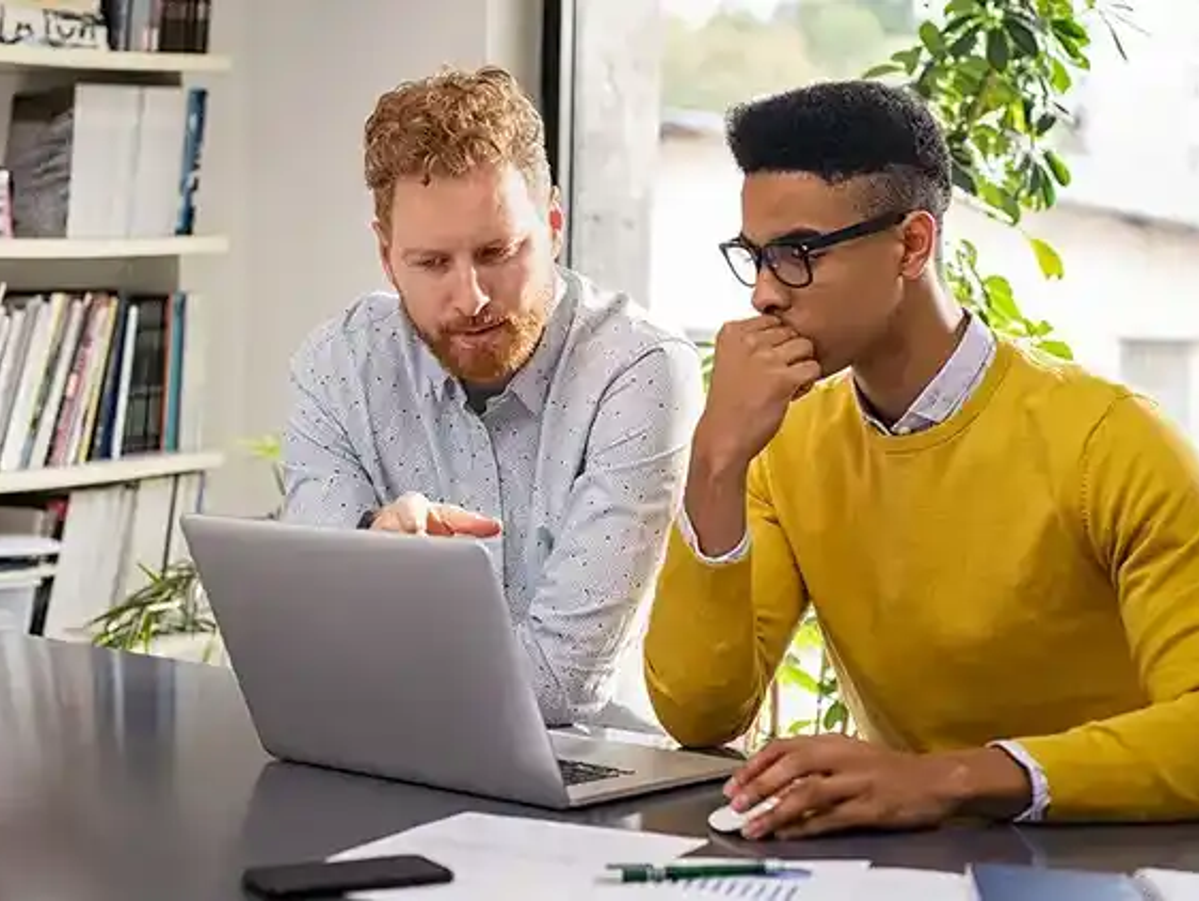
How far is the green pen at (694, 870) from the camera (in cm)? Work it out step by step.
Opposite edges: (610, 875), (801, 868)
True span parallel to the image plane ≈ 12.1 cm
Span in pixels = √((801 - 610)² + (875 - 868)²) = 191 px
Focal length ≈ 2040 px
Depth = focal length × true span / span in pixels = 2040 × 12.1 / 191 = 129.2 cm
